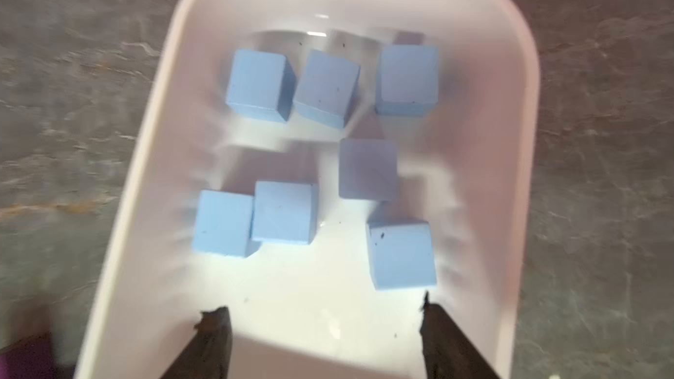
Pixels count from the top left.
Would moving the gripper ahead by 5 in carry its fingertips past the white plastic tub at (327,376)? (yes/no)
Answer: yes
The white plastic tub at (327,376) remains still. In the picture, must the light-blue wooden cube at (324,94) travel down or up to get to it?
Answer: down
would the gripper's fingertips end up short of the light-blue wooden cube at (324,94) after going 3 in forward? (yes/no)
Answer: yes
